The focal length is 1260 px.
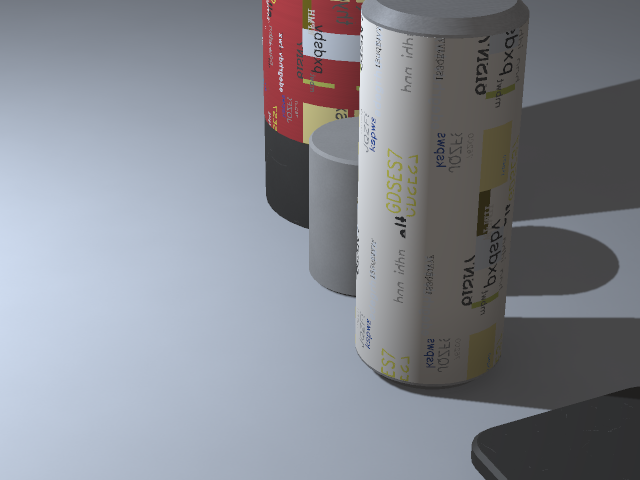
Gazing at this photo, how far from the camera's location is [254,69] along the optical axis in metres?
0.72

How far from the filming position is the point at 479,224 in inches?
16.04

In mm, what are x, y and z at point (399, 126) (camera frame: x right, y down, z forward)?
(25, -35, 393)

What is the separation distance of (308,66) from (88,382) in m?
0.16

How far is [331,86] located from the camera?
0.51 m

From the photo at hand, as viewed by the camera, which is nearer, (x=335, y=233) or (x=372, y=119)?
(x=372, y=119)

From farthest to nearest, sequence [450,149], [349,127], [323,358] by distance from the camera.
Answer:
[349,127] > [323,358] > [450,149]

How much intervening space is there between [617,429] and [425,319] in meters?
0.07

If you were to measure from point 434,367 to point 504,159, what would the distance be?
0.252ft

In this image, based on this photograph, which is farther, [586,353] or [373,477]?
[586,353]

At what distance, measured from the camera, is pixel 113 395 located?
17.12 inches

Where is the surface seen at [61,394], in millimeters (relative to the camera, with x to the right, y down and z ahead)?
(-90, 54, 435)

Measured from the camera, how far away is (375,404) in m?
0.43

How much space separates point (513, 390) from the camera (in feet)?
1.44

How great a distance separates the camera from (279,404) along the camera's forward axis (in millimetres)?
430

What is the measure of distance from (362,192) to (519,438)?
3.74 inches

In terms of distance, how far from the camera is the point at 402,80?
0.39 m

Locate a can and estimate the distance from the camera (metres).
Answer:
[436, 185], 0.398 metres
